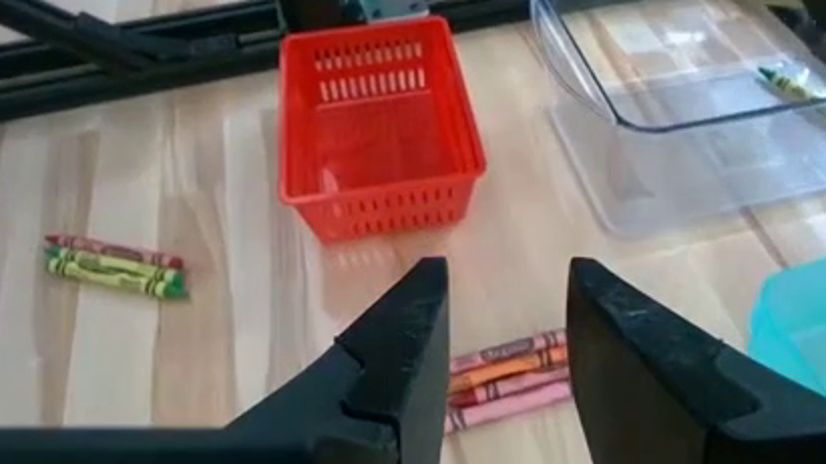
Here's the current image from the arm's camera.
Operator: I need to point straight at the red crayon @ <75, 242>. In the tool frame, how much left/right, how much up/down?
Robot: 244 mm to the left, then 117 mm down
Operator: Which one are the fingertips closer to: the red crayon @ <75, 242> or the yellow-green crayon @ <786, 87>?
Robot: the red crayon
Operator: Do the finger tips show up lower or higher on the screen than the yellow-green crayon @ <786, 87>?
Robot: lower
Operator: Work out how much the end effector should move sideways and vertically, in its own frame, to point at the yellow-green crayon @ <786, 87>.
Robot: 229 mm to the right, then 46 mm down
